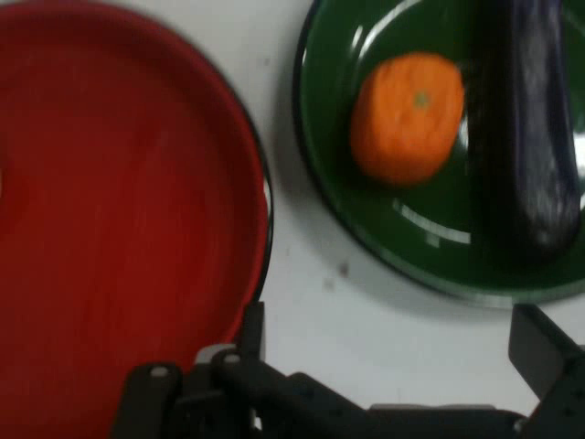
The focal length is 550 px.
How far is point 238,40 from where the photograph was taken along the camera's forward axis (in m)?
0.332

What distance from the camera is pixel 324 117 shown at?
1.018 feet

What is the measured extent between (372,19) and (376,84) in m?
0.069

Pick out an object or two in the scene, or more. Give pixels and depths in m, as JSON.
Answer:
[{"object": "green plate", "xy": [339, 182], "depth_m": 0.306}, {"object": "orange fruit", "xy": [404, 117], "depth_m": 0.276}, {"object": "eggplant", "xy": [530, 137], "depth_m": 0.287}, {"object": "red plate", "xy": [118, 230], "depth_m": 0.316}]

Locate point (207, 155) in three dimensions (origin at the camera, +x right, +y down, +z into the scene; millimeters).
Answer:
(-49, -36, 312)

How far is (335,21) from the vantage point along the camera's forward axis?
313 mm

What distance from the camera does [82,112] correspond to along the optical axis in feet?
1.061

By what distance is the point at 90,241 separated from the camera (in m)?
0.315

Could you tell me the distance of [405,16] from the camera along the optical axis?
0.330 m

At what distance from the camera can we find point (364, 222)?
0.293 metres

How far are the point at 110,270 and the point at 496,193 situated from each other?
21.7 cm

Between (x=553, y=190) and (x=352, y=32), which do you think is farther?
(x=352, y=32)

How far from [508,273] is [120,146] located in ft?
0.743

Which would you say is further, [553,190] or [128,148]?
[128,148]

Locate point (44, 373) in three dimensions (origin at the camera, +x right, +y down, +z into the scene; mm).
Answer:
(-136, 85, 306)

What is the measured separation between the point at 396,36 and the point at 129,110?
162mm

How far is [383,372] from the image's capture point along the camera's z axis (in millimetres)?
308
